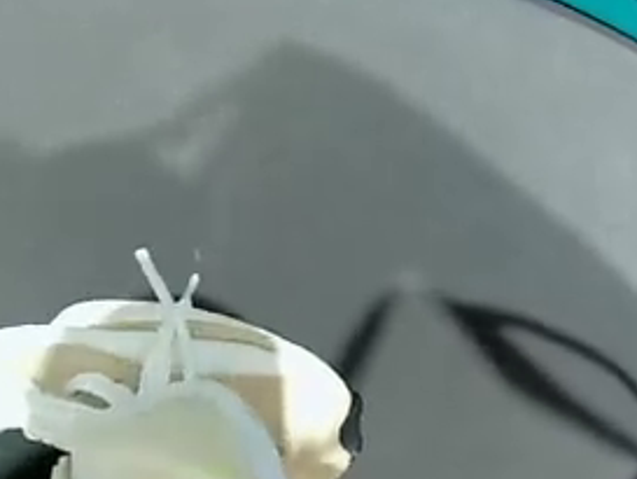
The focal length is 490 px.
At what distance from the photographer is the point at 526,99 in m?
0.28

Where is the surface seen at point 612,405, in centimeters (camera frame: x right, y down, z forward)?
(19.9, 9.8, 27.4)

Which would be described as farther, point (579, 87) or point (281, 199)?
point (579, 87)

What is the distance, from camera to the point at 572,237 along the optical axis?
278 mm

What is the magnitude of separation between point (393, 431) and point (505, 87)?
0.683 ft

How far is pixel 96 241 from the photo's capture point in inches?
7.59

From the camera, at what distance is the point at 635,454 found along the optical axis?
0.28 m

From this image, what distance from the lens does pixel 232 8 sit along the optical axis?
231 millimetres

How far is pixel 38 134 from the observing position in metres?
0.19

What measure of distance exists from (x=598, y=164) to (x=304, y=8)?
213 mm

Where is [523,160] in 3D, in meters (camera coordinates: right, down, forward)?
(0.121, -0.050, 0.273)

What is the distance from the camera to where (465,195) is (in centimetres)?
25.4

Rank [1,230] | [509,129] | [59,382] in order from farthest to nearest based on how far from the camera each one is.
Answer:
[509,129], [1,230], [59,382]

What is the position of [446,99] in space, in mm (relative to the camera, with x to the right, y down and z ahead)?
(71, -79, 261)

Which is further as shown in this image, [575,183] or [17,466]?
[575,183]

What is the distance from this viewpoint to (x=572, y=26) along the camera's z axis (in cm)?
31.8

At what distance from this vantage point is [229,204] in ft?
0.70

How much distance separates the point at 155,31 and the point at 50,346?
0.15 metres

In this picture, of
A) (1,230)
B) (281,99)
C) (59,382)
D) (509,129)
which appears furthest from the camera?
(509,129)

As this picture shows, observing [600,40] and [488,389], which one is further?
[600,40]

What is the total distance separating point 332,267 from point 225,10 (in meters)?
0.14

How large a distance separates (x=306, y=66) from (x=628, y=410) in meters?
0.30

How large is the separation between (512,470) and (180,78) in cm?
26.5
